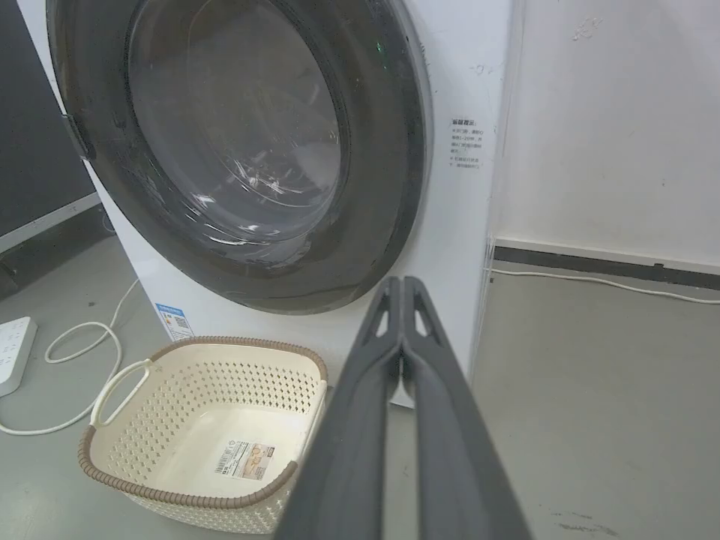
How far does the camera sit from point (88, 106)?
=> 485 millimetres.
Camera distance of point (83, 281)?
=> 1122 millimetres.
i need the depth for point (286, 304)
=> 510 millimetres.
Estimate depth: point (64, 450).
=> 661 millimetres.
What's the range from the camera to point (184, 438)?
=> 647 millimetres.
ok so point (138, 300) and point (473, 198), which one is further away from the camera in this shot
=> Point (138, 300).
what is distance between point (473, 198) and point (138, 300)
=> 963 millimetres.
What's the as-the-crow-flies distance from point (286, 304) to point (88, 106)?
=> 359 millimetres.
